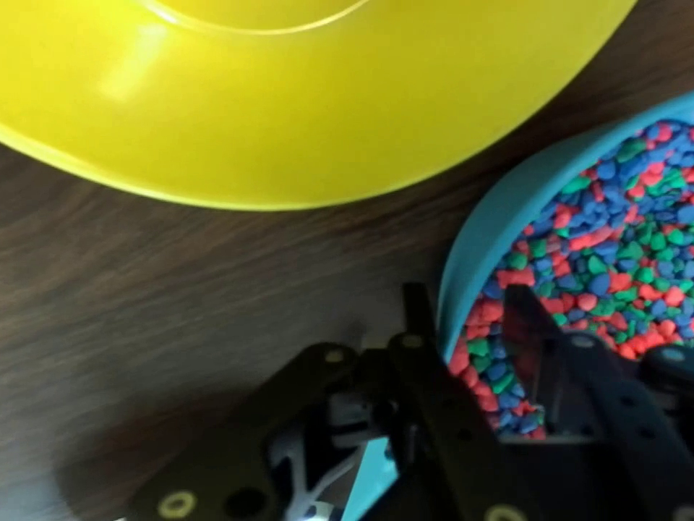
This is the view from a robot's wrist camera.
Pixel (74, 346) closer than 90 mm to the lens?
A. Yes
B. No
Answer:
B
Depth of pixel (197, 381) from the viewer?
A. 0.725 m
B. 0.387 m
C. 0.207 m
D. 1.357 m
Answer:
C
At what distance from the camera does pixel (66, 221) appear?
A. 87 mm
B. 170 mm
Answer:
B
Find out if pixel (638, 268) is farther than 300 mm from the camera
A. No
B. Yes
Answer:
A
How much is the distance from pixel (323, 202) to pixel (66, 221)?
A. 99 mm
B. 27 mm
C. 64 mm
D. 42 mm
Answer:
A
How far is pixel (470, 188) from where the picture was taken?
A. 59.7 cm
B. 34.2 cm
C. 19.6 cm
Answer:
C
